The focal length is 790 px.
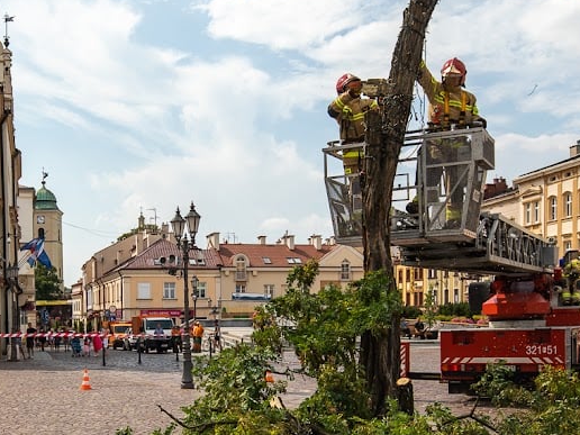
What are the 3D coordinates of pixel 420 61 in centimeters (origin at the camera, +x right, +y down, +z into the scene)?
(128, -158, 889)

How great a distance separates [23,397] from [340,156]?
432 inches

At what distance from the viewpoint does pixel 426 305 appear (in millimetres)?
10795

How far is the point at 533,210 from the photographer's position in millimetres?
63415

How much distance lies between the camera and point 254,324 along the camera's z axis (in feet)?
24.6

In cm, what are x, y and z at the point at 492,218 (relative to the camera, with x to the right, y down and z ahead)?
(262, 7, 1144)

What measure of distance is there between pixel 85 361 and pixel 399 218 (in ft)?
81.3

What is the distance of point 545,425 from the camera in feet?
22.5

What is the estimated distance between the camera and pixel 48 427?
39.5 feet

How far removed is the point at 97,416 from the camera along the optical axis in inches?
532

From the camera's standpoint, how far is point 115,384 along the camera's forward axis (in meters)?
20.2

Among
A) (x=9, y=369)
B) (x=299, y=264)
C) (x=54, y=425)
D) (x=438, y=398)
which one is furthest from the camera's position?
(x=9, y=369)

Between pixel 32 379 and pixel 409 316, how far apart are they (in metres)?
16.7

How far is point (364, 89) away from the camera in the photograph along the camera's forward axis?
8871 mm

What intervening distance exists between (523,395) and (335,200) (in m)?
2.83

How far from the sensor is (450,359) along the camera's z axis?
14.7 m

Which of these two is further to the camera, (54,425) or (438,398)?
(438,398)

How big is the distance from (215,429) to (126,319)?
71.9m

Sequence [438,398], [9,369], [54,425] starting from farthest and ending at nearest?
[9,369]
[438,398]
[54,425]

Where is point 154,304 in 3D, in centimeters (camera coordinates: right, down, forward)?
(-1347, 858, 7746)

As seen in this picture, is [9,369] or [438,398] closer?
[438,398]

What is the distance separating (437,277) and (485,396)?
197 feet
